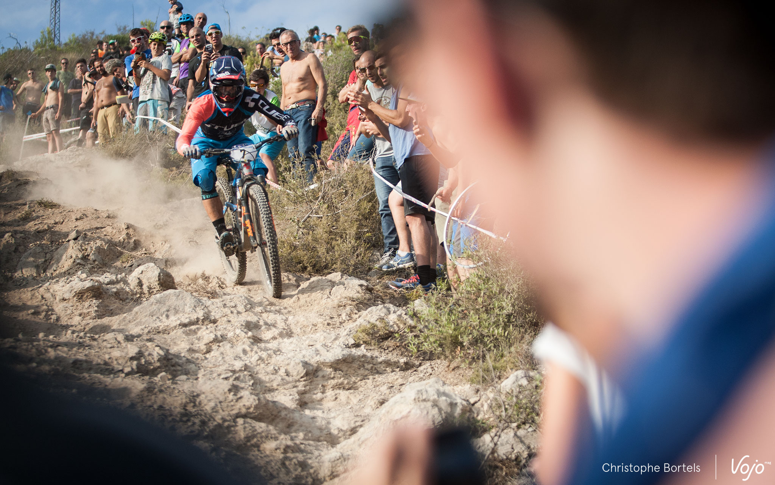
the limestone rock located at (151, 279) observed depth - 4.75 m
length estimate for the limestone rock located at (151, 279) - 0.33 m
